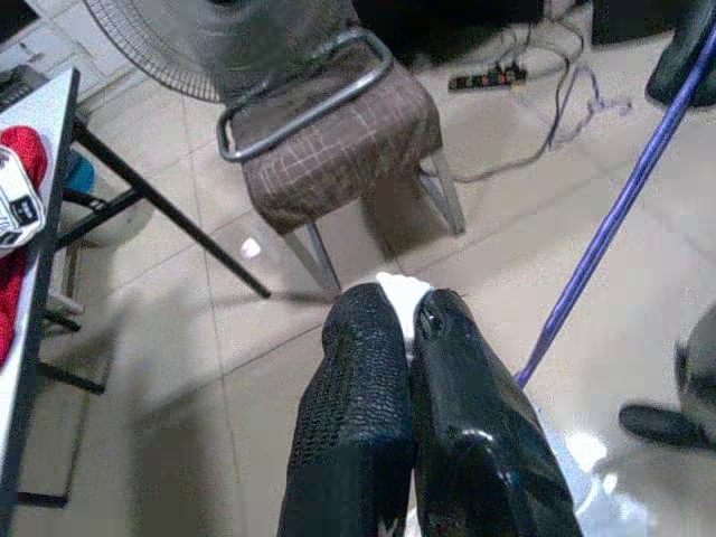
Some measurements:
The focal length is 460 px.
Taking depth into account, the pinched cloth located at (x=402, y=293) and pixel (x=226, y=45) are eight hundred ninety-two millimetres apart.
The distance separating pixel (x=335, y=29) and pixel (x=465, y=207) is roughly five hundred forty-two millimetres.
The estimated depth of pixel (x=335, y=29) from the camera is one thousand sixty-four millimetres.
Of pixel (x=195, y=236) and the pinched cloth located at (x=402, y=293), the one nearer the lens is the pinched cloth located at (x=402, y=293).
The camera is separated from pixel (x=258, y=47) by eight hundred seventy-five millimetres.
